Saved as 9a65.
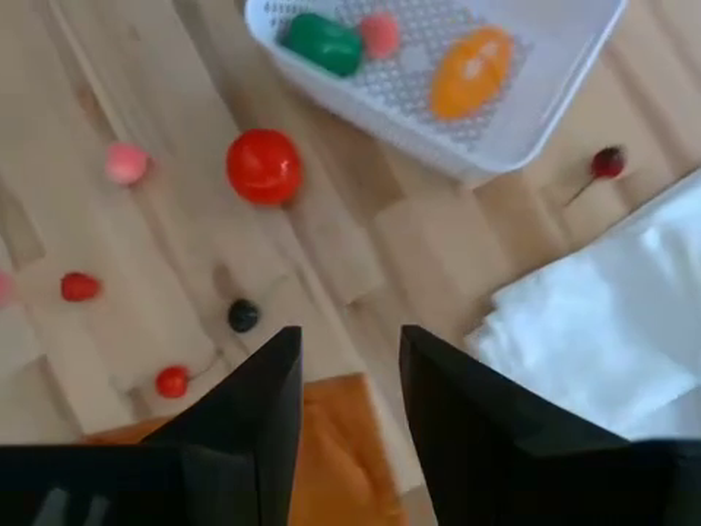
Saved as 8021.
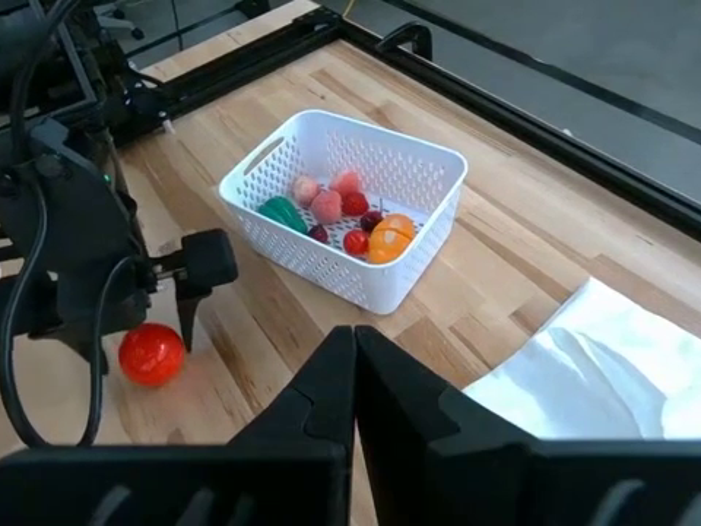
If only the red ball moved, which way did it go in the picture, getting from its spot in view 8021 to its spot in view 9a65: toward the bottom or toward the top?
toward the top
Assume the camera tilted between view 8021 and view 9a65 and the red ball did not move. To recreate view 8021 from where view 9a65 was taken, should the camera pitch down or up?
up
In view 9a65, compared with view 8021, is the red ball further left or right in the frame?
right
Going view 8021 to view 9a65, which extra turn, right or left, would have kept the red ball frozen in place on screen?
right
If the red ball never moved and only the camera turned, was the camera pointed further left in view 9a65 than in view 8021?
yes
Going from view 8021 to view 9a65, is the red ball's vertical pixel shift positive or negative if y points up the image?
positive
